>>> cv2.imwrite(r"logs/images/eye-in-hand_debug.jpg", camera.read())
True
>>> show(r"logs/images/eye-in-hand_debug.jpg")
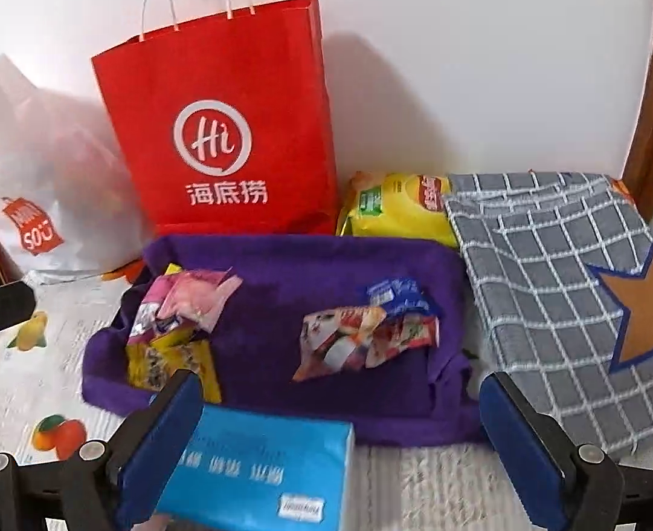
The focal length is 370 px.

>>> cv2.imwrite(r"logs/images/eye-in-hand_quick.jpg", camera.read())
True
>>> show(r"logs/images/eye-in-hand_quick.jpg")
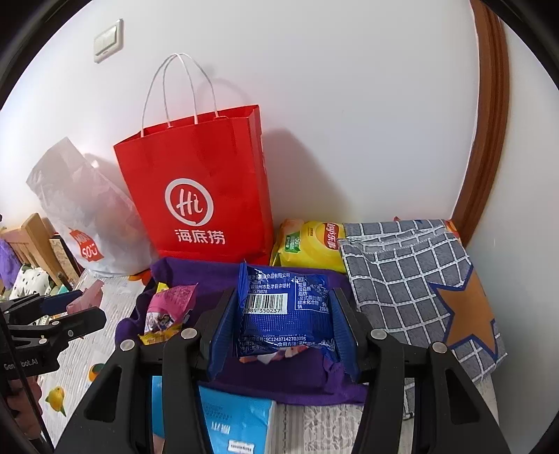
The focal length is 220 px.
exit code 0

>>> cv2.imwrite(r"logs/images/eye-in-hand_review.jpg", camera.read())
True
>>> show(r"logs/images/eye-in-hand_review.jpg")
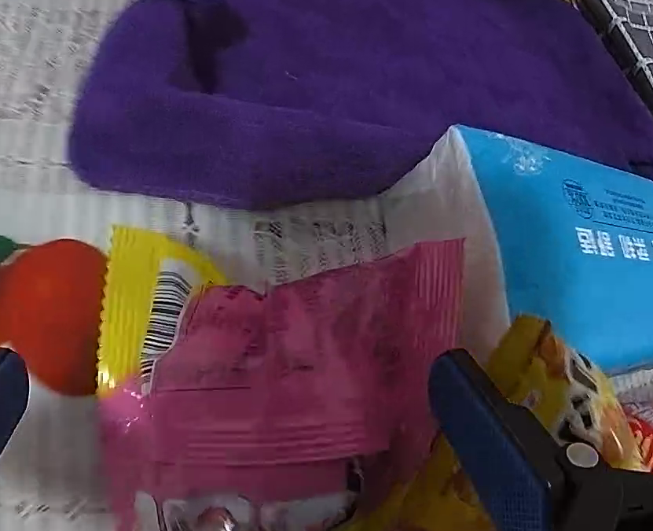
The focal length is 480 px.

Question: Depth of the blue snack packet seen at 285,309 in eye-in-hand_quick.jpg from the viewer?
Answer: About 10.1 cm

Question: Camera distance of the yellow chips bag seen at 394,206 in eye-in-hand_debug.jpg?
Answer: About 41.3 cm

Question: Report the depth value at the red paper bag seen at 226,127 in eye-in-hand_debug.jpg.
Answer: About 33.1 cm

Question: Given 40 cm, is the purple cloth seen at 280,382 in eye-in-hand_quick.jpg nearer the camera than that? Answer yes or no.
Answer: Yes

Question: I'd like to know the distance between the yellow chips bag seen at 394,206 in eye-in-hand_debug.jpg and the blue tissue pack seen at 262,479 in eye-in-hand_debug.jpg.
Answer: About 31.3 cm

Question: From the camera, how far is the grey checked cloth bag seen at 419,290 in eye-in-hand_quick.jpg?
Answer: About 30.3 cm

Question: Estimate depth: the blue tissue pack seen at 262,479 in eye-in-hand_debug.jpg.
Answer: About 20.0 cm

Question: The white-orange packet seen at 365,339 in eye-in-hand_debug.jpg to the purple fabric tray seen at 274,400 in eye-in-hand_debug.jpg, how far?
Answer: About 9.7 cm

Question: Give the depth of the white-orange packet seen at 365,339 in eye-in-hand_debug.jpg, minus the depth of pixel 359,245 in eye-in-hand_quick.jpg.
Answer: -8.2 cm

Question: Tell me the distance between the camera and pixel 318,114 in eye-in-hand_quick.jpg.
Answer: About 32.2 cm

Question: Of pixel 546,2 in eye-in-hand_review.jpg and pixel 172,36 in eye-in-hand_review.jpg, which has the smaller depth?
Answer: Pixel 172,36 in eye-in-hand_review.jpg

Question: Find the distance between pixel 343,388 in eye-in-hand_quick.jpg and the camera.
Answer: About 19.9 cm

